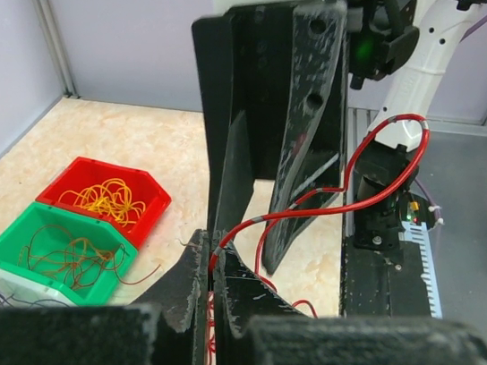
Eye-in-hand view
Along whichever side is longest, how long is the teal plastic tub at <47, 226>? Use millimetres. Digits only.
185

